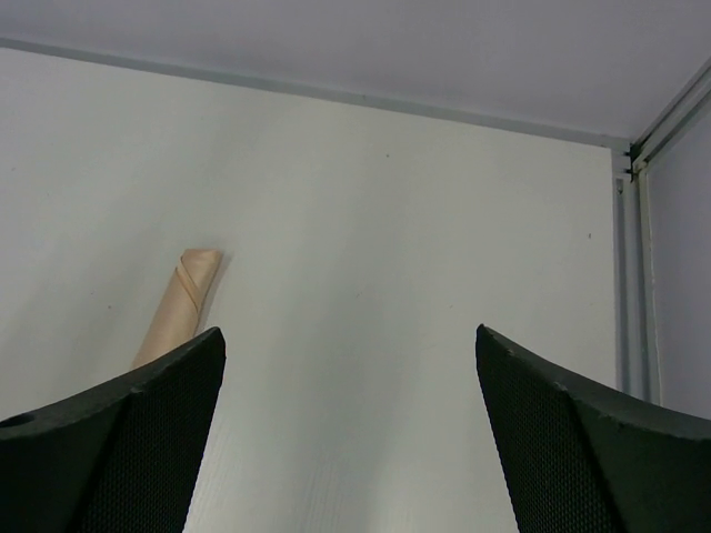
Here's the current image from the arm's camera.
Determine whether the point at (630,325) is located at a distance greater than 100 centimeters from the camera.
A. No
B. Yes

A

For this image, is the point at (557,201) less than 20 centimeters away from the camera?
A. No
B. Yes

A

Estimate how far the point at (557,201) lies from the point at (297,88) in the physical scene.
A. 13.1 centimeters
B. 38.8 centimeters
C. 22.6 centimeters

B

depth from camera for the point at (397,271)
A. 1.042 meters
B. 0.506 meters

B

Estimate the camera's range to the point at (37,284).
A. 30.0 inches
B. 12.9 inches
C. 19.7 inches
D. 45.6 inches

C

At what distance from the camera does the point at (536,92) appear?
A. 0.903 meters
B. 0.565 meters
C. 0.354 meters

B

